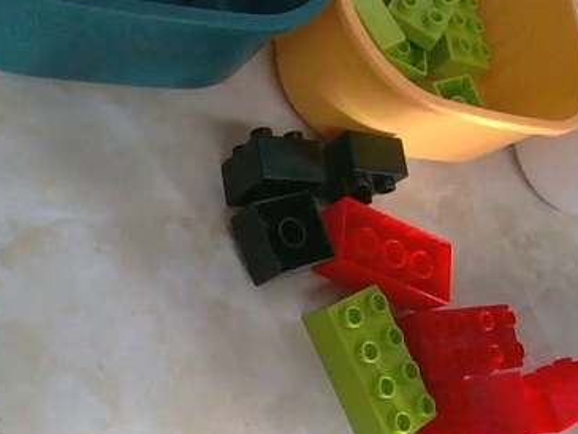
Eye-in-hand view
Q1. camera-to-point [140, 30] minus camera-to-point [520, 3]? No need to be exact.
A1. -17 centimeters

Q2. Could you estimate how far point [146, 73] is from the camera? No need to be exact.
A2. 25 centimeters

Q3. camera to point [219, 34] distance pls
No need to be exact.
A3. 22 centimeters

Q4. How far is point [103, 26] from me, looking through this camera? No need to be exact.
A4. 21 centimeters

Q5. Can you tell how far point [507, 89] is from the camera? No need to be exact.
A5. 38 centimeters

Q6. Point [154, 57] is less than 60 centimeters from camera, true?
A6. Yes

